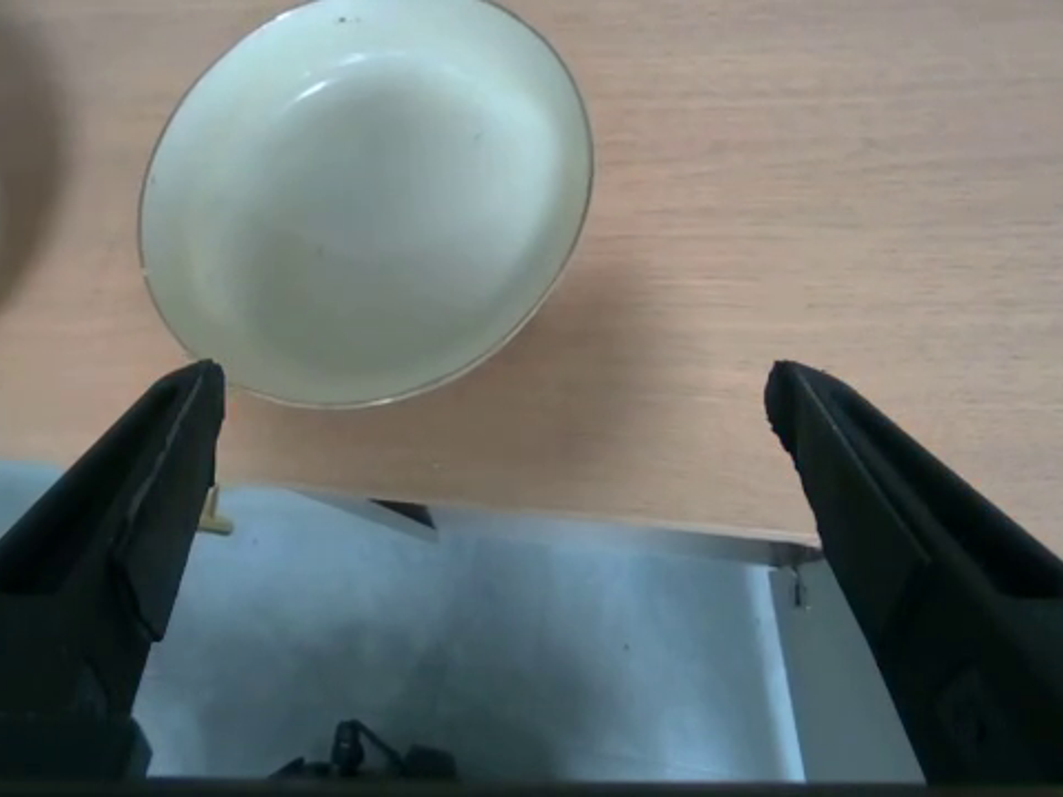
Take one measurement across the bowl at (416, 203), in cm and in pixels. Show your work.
Actual size ≈ 15.3 cm
Edges: (142, 203), (587, 203)
Apparent size = 587 - 142 = 445 px
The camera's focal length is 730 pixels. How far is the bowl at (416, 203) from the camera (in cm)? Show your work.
Depth = focal length * actual size / apparent size = 730 * 15.3 / 445 = 25.1 cm
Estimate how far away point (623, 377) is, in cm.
22.6
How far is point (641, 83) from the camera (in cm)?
26.4
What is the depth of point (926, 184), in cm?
22.9
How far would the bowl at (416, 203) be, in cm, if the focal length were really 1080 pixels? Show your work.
Depth = focal length * actual size / apparent size = 1080 * 15.3 / 445 = 37.1 cm
